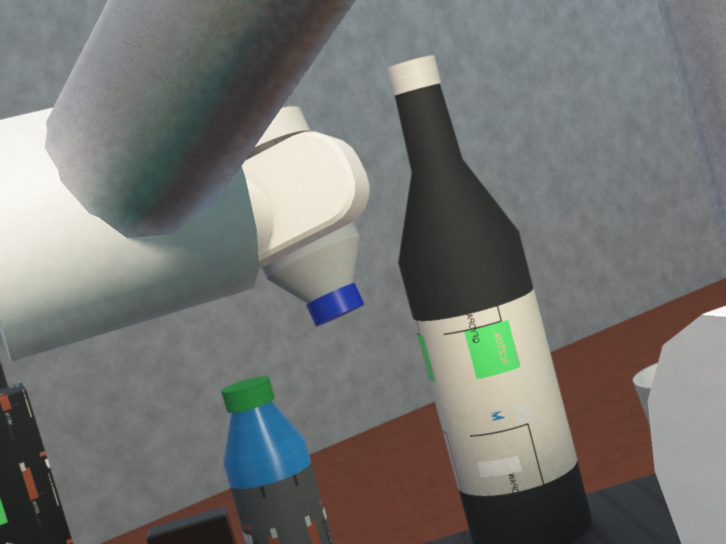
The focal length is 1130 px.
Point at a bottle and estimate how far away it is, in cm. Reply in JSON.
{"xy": [482, 336], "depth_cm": 66.0}
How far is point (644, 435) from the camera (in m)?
2.835
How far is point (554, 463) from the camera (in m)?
0.674
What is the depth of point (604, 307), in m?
4.212
